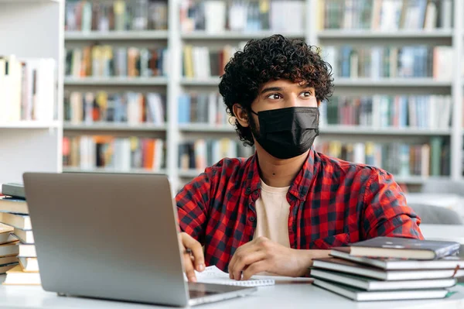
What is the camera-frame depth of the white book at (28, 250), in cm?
143.6
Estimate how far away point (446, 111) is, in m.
4.766
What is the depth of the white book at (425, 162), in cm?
482.8
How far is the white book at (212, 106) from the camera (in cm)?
505.1
